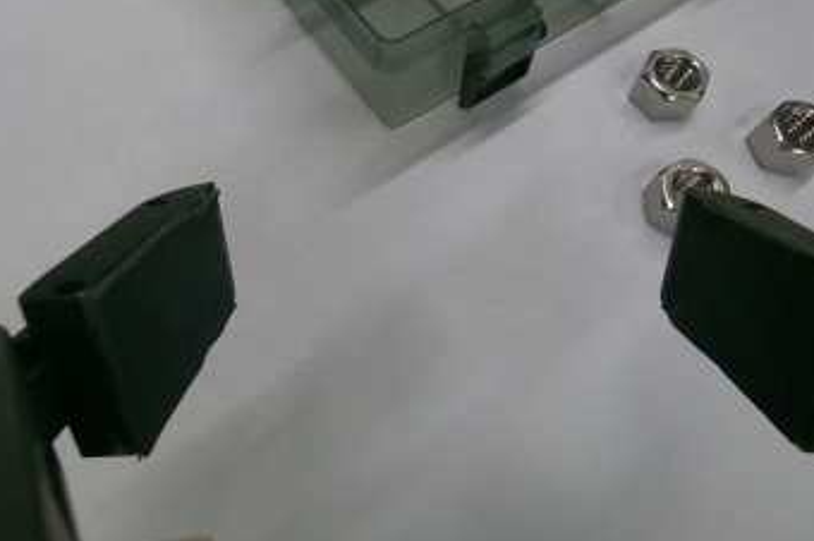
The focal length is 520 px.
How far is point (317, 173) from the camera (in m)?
0.164
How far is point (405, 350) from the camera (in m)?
0.145
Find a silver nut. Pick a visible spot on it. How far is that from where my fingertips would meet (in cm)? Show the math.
Where the fingertips would meet: pixel (442, 238), depth ≈ 10.8 cm
Silver nut: pixel (688, 173), depth ≈ 15.8 cm
Ahead = object depth − fingertip depth = 15.8 − 10.8 = 5.0 cm
Right of the fingertips ≈ 7.7 cm
Down from the fingertips ≈ -2.2 cm
Straight-line distance = √(ahead² + right² + down²) = √(5.0² + 7.7² + (-2.2)²) = 9.4 cm
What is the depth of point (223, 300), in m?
0.093
